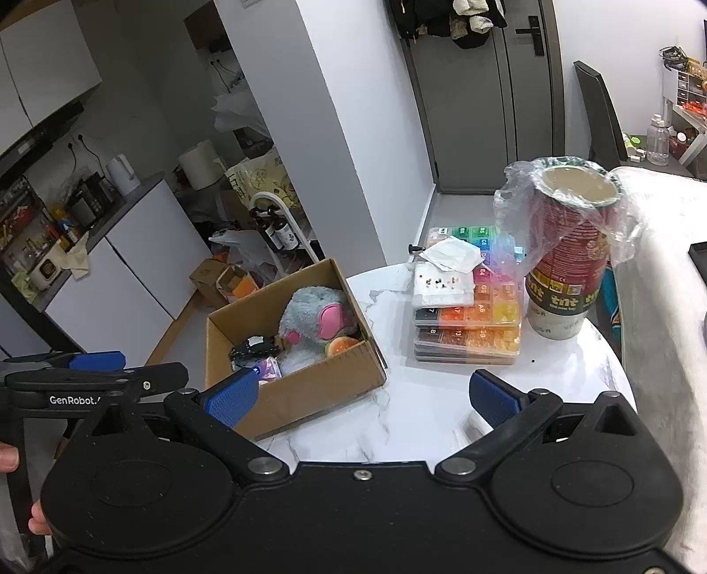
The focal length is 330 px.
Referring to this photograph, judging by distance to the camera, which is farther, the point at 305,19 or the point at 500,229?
the point at 305,19

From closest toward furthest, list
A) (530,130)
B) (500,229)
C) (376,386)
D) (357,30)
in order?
(500,229) < (376,386) < (357,30) < (530,130)

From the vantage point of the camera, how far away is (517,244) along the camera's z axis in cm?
31.1

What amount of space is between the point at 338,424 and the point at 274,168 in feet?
3.145

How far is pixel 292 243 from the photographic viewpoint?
122.3 cm

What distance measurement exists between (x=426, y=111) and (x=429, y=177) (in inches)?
15.56

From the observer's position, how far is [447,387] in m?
0.375

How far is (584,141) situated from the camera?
1329 millimetres

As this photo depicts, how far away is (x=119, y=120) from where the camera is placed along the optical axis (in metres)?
1.497

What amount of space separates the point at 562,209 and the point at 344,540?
29.6 centimetres

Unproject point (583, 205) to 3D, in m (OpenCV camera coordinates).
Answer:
(0.190, -0.074, 0.232)

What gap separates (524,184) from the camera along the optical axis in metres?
0.287

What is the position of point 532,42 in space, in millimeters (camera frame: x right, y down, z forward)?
(803, -1183, 1070)

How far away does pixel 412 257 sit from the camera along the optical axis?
1.508 meters

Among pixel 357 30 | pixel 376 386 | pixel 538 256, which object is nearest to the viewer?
pixel 538 256

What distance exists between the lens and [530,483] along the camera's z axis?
47 mm

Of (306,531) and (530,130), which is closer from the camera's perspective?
(306,531)

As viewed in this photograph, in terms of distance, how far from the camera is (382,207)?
116.1 centimetres

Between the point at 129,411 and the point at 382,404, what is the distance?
34.5 cm

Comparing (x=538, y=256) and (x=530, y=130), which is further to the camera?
(x=530, y=130)

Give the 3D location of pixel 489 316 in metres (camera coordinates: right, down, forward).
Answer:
(0.145, 0.029, 0.357)

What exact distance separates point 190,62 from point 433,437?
228.5 centimetres

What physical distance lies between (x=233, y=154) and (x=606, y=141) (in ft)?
7.040
